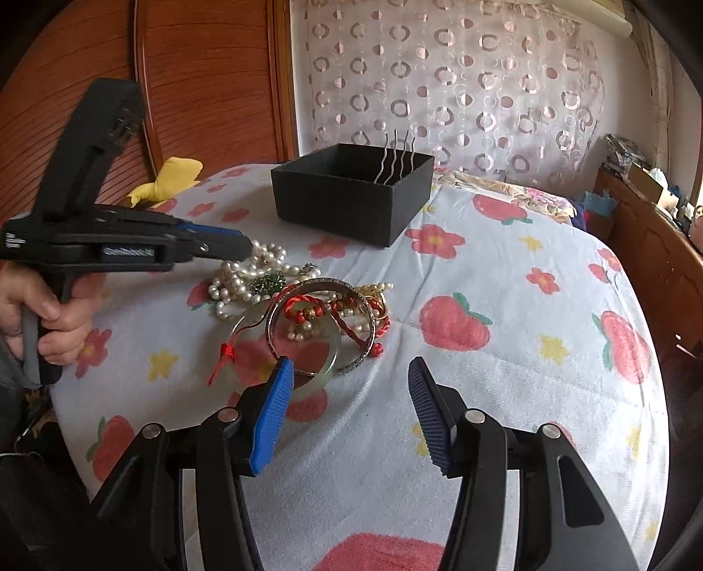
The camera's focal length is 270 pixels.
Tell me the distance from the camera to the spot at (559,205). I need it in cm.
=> approximately 90.1 cm
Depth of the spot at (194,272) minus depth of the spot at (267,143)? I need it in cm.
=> approximately -91.1 cm
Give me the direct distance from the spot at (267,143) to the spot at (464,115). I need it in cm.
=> approximately 136.7 cm
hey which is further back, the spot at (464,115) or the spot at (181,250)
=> the spot at (464,115)
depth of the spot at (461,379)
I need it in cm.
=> approximately 13.7 cm
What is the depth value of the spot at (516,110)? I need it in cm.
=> approximately 126.6 cm
